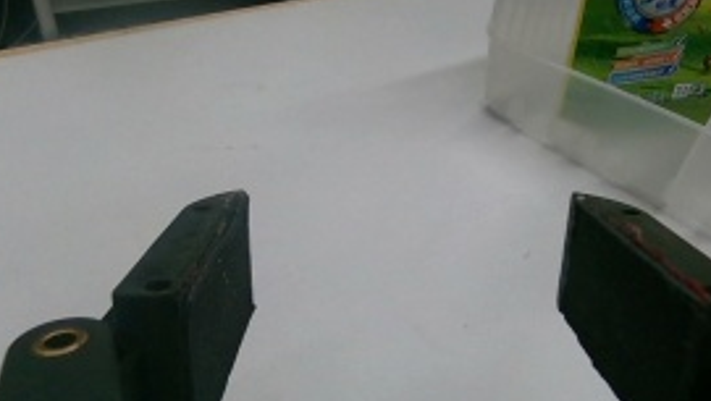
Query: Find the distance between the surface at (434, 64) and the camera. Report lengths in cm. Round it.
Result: 41
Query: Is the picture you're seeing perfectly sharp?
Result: No, it looks somewhat soft and blurry.
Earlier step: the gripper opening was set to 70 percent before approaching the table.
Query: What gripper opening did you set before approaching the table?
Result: I set the gripper opening to 70 percent.
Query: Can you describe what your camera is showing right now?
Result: Two dark gripper fingers are spread apart over a mostly bare white surface, with a translucent plastic bin bearing a green label at the upper right.
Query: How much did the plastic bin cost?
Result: I can't tell from the photo.
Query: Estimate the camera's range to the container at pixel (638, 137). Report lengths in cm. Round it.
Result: 28
